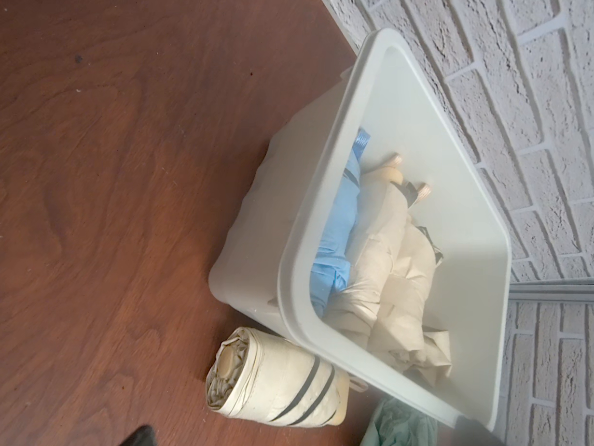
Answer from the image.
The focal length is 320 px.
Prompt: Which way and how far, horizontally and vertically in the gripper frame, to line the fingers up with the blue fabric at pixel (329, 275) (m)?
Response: right: 0.014 meters, down: 0.037 meters

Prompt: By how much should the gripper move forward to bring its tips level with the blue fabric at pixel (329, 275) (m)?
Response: approx. 0.144 meters

